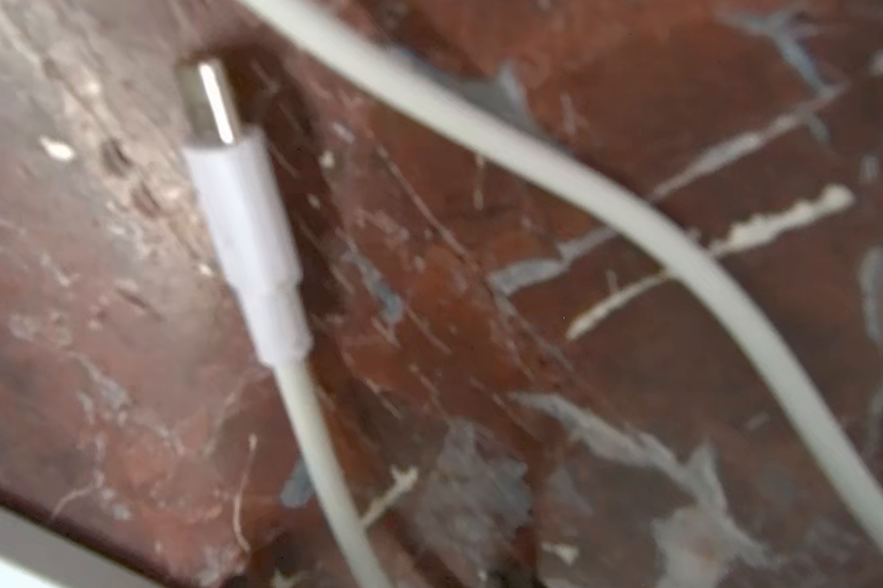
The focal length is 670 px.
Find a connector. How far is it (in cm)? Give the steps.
Position in the image: (229, 164)
Opposite edges: (194, 59), (295, 362)
Size in the image = sqrt((295 - 194)**2 + (362 - 59)**2) = 319 px
True size ~ 3.2 cm
Depth = focal length * true size / size in the image = 670 * 3.2 / 319 = 6.7 cm
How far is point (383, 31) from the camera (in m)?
0.067
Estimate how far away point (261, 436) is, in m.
0.087
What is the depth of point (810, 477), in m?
0.085
